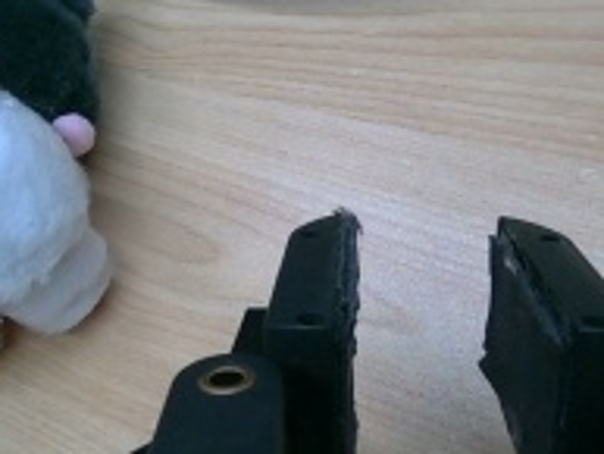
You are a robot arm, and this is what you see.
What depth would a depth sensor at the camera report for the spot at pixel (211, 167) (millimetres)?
approx. 179 mm

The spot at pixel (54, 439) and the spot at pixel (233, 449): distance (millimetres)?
approx. 100 mm

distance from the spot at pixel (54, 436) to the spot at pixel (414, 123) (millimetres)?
approx. 108 mm

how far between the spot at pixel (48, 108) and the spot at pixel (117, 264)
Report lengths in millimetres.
approx. 43 mm

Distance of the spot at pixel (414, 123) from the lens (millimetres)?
approx. 168 mm

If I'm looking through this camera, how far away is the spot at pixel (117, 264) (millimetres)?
approx. 169 mm

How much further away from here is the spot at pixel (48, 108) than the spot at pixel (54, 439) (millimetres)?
approx. 29 mm

